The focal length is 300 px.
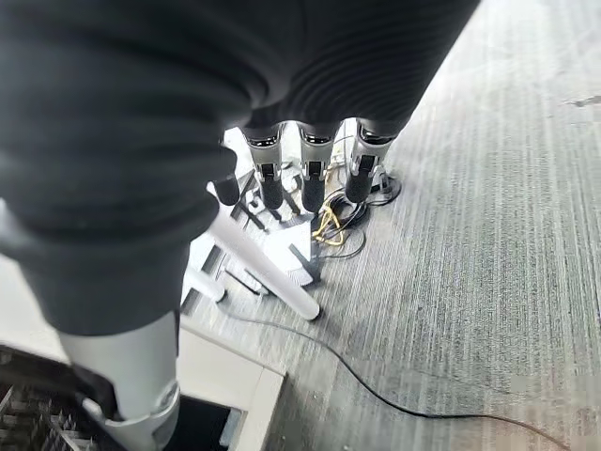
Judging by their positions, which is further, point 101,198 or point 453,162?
point 453,162

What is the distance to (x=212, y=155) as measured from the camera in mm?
75

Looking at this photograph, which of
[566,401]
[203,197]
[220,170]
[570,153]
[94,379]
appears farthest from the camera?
[570,153]

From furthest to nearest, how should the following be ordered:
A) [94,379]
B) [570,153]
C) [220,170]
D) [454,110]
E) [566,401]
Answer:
[454,110], [570,153], [566,401], [94,379], [220,170]

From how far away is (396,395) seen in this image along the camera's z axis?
0.634 metres

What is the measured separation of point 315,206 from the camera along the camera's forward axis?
234 mm

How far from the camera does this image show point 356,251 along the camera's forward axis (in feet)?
2.904

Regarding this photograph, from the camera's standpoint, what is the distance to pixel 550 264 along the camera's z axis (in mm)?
634

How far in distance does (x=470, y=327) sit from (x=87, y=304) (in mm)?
720

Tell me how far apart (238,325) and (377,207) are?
57.8 centimetres

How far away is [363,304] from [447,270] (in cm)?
22.0

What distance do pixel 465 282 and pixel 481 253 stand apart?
0.086 m

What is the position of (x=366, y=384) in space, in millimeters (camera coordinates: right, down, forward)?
(182, 323, 673)

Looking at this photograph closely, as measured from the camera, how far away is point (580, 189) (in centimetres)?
69.2

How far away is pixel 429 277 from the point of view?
0.742 meters

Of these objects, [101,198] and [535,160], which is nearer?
[101,198]

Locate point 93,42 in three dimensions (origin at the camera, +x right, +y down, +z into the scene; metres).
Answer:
(-0.046, -0.047, 0.070)

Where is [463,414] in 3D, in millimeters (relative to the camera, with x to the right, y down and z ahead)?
(337, 329, 566)

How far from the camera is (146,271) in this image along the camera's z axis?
127mm

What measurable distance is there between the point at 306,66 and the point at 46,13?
60 mm

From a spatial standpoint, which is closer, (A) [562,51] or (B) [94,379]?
(B) [94,379]

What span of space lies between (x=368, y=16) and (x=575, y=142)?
1026mm

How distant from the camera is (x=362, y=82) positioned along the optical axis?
71 millimetres
